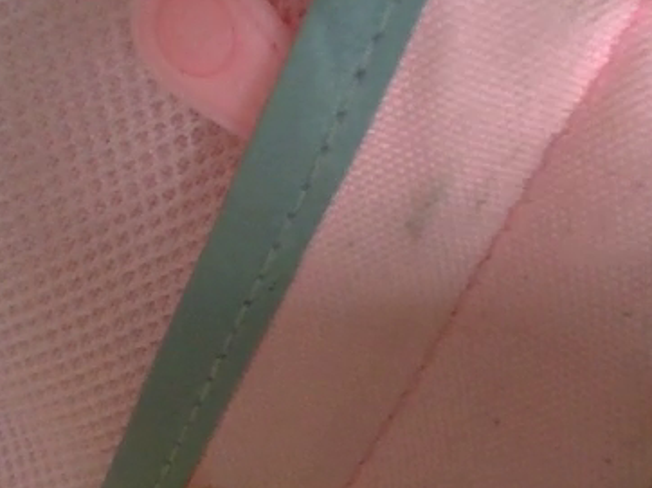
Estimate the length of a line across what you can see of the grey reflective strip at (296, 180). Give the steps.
True span ≈ 1.1 cm
Opposite edges: (244, 156), (329, 195)
Span in pixels = √((329 - 244)² + (195 - 156)²) = 94 px
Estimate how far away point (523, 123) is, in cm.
8.1
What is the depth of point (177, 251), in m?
0.090
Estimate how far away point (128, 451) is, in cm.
9.5
